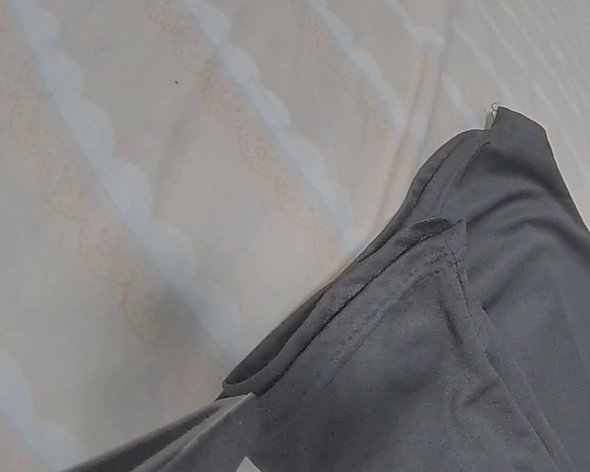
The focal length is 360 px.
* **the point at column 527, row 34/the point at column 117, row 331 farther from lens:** The point at column 527, row 34
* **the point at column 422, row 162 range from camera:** 21 cm
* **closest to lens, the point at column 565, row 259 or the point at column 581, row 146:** The point at column 565, row 259
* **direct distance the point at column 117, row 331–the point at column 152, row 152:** 7 cm
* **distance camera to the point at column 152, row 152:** 15 cm
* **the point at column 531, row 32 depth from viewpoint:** 36 cm
